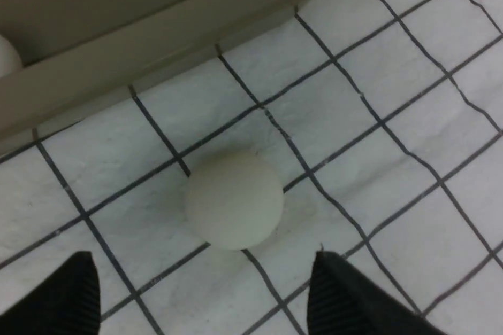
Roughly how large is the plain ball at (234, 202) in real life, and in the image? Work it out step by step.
True size ≈ 3.9 cm
Edges: (234, 153), (234, 249)
Size in the image = 249 − 153 = 96 px
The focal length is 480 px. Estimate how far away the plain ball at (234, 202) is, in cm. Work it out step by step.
Distance = focal length × true size / size in the image = 480 × 3.9 / 96 = 19.5 cm
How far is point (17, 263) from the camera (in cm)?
19.4
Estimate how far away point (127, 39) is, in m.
0.134
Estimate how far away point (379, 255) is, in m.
0.218
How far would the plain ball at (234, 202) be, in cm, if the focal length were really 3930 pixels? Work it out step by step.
Distance = focal length × true size / size in the image = 3930 × 3.9 / 96 = 159.7 cm
